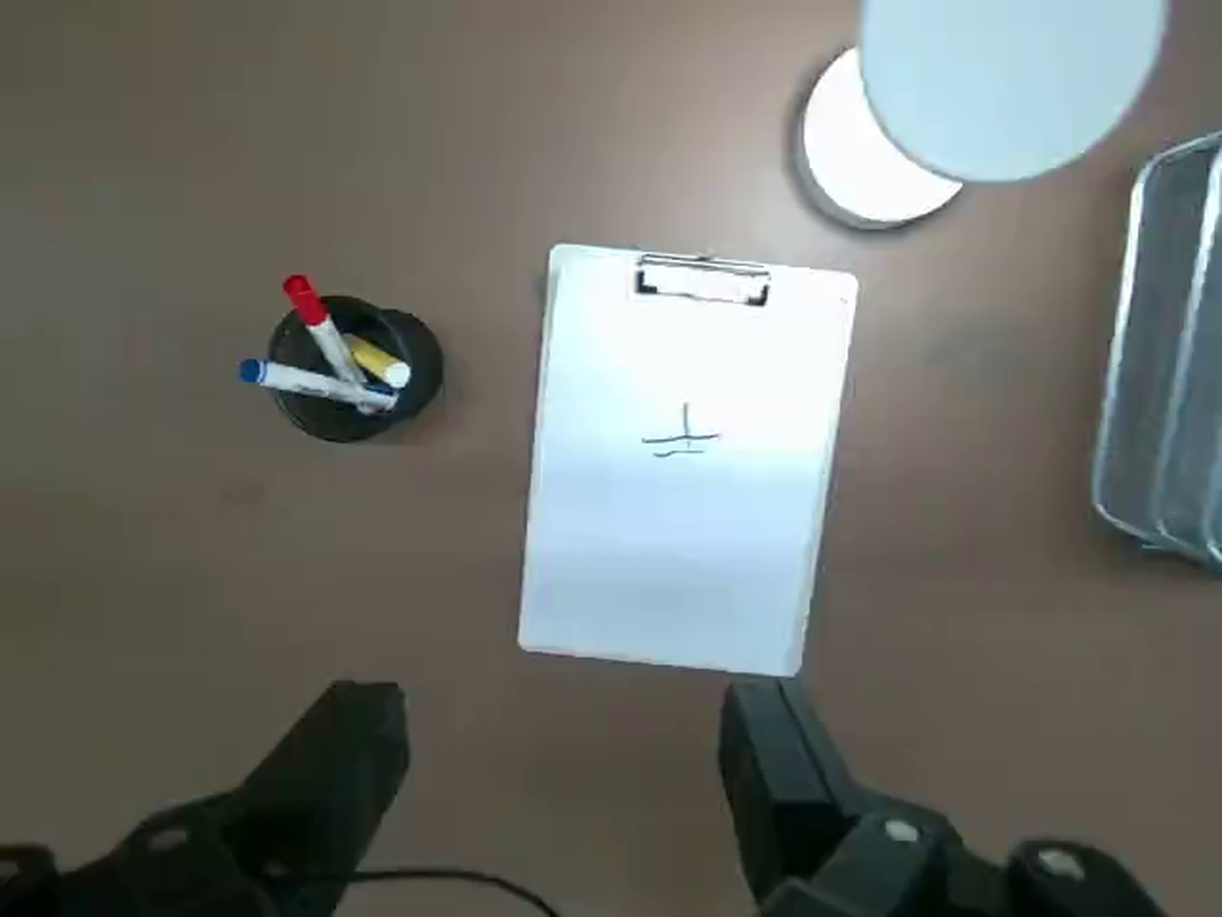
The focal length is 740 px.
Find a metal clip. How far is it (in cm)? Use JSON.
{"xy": [705, 279], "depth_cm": 52.6}
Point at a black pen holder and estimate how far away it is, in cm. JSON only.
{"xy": [405, 390], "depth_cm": 44.9}
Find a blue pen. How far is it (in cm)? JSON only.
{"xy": [316, 386], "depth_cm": 46.1}
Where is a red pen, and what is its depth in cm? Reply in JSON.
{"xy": [312, 321], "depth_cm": 43.9}
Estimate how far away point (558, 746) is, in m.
0.593
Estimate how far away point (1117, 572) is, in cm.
55.8
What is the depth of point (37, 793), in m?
0.610
